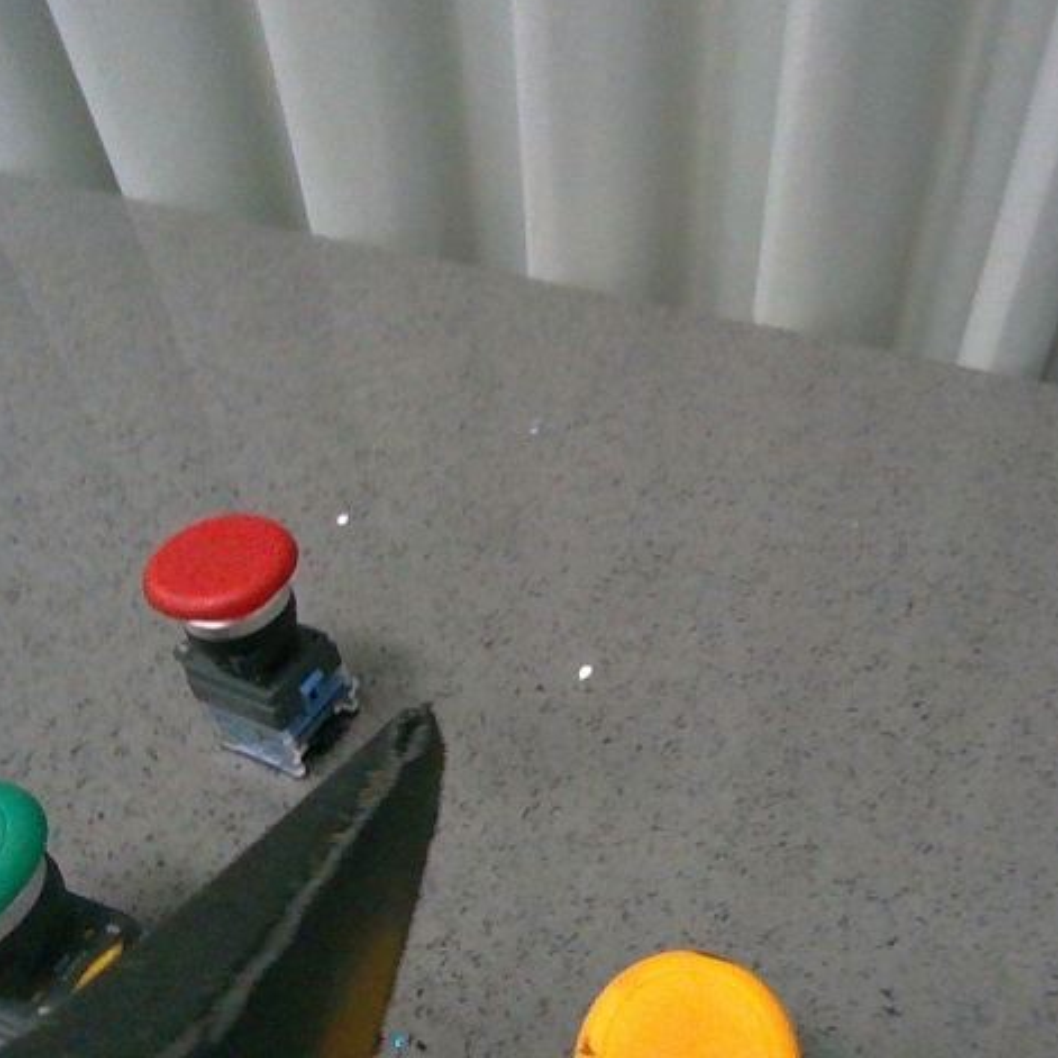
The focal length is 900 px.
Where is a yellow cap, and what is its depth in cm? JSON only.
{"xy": [683, 1011], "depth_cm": 15.4}
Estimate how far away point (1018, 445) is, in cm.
41.8
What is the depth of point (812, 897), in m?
0.250
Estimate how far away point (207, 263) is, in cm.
54.2
